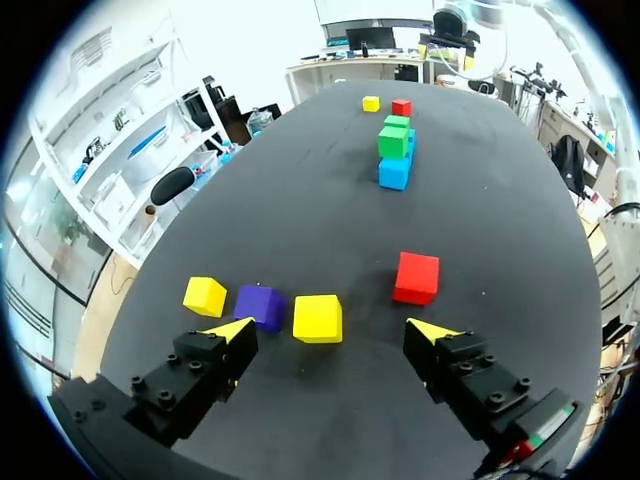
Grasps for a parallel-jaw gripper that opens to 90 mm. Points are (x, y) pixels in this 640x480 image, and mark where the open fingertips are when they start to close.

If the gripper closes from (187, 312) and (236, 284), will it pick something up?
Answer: Yes

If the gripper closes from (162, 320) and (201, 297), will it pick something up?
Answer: No

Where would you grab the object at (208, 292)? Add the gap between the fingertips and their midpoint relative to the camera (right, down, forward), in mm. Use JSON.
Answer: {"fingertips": [[188, 309], [236, 291]], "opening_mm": 68, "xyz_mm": [-121, 58, 183]}

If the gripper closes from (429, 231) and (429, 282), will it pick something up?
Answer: No

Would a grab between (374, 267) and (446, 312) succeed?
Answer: Yes

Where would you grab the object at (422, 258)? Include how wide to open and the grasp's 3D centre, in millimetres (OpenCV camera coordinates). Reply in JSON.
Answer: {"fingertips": [[382, 279], [443, 289]], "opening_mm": 53, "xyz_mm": [68, 33, 160]}

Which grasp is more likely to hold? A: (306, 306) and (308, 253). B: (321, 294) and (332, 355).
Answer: B

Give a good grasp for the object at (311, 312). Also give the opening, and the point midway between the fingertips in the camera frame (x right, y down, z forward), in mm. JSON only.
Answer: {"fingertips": [[290, 324], [356, 322]], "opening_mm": 52, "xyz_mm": [-6, 62, 155]}

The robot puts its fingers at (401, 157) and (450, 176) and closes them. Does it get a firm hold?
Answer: No

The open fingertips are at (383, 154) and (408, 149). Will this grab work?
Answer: No

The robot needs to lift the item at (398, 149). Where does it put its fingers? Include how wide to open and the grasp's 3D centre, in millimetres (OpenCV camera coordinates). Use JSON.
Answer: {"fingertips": [[373, 150], [417, 157]], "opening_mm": 55, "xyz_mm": [80, -111, 233]}

